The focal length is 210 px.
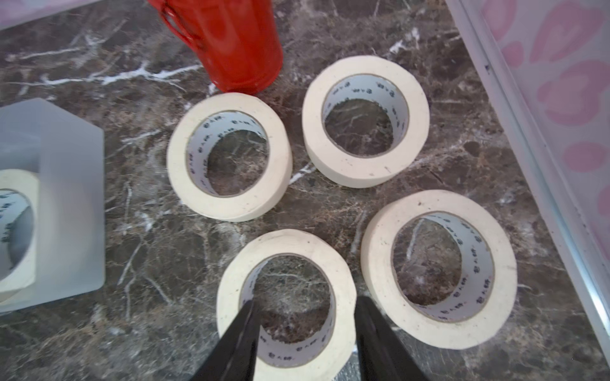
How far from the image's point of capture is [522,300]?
19.7 centimetres

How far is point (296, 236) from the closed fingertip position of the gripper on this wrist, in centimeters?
8.9

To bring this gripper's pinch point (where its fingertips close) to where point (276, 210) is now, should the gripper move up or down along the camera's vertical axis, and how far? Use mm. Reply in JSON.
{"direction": "up", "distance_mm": 31}

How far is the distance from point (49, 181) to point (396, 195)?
0.322 m

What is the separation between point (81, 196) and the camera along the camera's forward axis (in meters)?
0.212

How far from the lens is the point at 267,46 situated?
0.216 m

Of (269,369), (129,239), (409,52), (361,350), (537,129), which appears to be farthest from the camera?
(537,129)

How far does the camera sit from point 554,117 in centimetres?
26.1

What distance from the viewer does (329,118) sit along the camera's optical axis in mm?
241

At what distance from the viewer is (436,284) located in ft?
0.669

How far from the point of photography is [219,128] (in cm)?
22.9

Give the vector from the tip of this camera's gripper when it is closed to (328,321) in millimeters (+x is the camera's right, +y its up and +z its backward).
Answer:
(22, -58, -96)

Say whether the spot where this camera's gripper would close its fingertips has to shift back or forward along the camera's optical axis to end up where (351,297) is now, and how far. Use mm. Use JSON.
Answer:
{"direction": "forward", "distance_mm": 77}

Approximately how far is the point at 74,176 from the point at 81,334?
0.485 feet

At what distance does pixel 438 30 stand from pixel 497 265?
0.811ft

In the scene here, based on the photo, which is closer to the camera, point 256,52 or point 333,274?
point 333,274

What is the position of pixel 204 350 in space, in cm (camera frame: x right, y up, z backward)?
(-9.4, -14.3, -20.4)

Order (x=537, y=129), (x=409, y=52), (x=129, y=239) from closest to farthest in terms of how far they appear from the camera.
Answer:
(x=129, y=239) < (x=409, y=52) < (x=537, y=129)

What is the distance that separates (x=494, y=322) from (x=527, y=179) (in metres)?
0.143

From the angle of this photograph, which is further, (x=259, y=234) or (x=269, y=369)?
(x=259, y=234)

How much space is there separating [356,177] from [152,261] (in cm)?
22.2

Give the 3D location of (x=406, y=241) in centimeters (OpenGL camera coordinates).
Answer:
(10.3, -4.7, -21.2)

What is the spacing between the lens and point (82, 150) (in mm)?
223

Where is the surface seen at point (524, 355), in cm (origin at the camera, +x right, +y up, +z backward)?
(19.7, -13.7, -18.9)

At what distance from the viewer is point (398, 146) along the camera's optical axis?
0.193 meters

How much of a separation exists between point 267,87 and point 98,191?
0.215 meters
